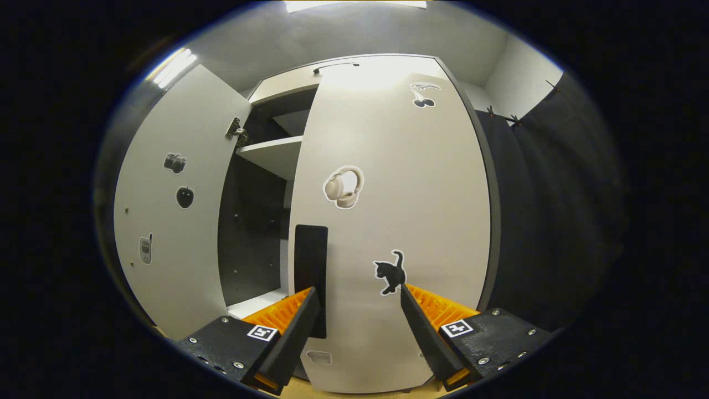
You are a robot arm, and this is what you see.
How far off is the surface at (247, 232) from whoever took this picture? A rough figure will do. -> Roughly 0.39 metres from the viewpoint.
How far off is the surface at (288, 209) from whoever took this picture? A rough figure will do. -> Roughly 0.60 metres from the viewpoint.
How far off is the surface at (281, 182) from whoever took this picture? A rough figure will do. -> Roughly 0.55 metres from the viewpoint.
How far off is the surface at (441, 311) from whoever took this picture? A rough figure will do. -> Roughly 0.09 metres from the viewpoint.
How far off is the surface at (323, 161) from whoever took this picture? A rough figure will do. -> Roughly 0.24 metres from the viewpoint.
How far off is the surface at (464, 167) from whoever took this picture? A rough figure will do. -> Roughly 0.20 metres from the viewpoint.
